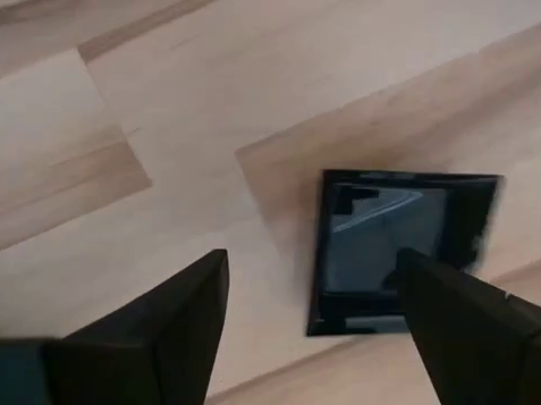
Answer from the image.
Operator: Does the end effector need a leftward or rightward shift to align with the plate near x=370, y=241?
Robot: Right.
